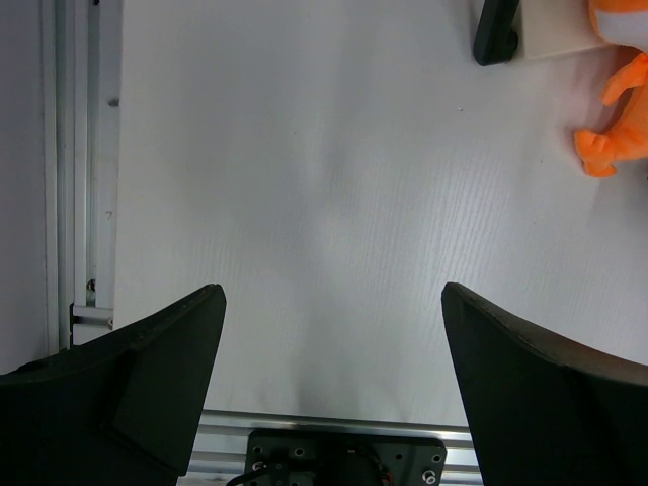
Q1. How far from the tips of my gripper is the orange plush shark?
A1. Approx. 30.0 centimetres.

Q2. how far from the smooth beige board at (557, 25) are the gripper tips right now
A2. Approx. 28.8 centimetres.

